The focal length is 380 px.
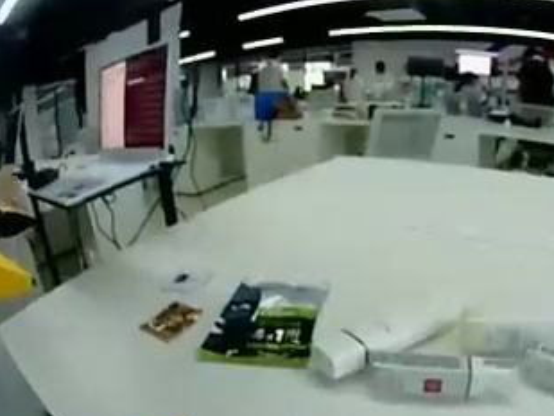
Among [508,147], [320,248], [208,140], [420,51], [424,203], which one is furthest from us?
[420,51]

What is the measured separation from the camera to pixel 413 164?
115.0cm

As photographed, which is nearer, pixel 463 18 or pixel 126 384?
pixel 126 384

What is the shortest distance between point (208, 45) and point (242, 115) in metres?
2.594

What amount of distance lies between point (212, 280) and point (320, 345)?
25.1cm

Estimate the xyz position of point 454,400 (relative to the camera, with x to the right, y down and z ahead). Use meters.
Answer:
(0.136, 0.156, 0.252)

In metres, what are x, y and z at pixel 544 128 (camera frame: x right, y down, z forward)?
(2.234, -0.783, 2.651)

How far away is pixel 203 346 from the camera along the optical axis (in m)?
0.369

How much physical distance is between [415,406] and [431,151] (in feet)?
6.558

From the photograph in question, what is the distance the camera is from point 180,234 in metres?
0.732

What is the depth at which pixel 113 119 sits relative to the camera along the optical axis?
901mm

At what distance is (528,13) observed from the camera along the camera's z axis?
401.9 cm

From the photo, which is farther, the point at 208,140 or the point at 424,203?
the point at 208,140

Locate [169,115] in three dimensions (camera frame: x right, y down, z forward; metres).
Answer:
(-0.231, -0.191, 0.753)

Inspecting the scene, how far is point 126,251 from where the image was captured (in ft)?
2.212

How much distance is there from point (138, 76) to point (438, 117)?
1.664 m

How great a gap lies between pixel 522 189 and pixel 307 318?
0.753 metres

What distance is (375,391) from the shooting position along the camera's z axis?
0.922ft

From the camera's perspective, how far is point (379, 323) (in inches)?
12.94

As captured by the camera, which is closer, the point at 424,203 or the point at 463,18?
the point at 424,203

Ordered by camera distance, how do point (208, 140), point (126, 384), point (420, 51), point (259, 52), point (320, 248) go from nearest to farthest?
1. point (126, 384)
2. point (320, 248)
3. point (208, 140)
4. point (420, 51)
5. point (259, 52)

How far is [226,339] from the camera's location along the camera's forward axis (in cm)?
38.0

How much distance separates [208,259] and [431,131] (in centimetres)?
174.8
